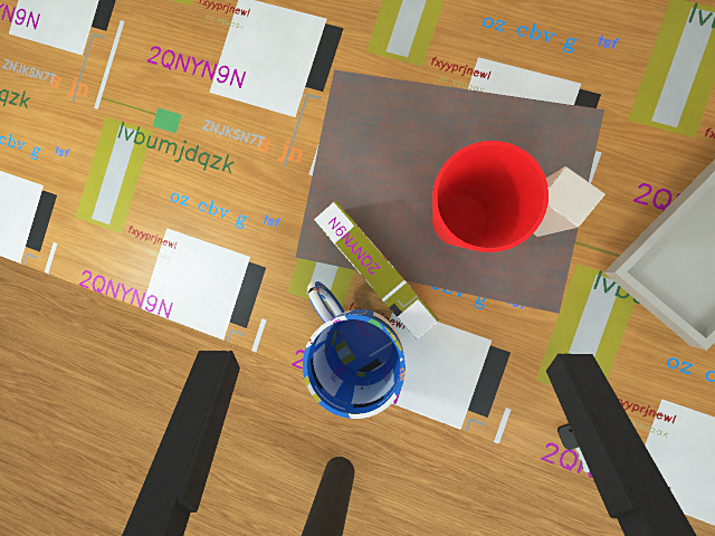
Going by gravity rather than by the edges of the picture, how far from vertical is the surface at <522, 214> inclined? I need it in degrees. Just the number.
6
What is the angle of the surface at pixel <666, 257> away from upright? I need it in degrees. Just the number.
90
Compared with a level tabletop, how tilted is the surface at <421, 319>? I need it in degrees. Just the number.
0
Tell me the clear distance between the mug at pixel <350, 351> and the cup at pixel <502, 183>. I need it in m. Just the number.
0.082
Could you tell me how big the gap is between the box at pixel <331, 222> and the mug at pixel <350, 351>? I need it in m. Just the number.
0.008
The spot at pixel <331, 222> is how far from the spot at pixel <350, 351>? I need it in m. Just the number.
0.136
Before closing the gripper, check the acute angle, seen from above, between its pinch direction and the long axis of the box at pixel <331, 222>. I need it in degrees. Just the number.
49
